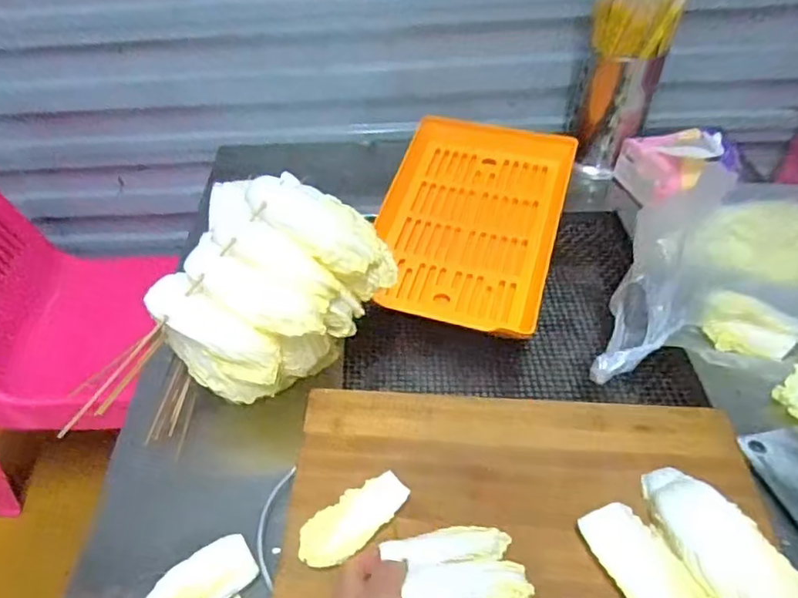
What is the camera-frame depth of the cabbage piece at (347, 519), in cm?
47.6
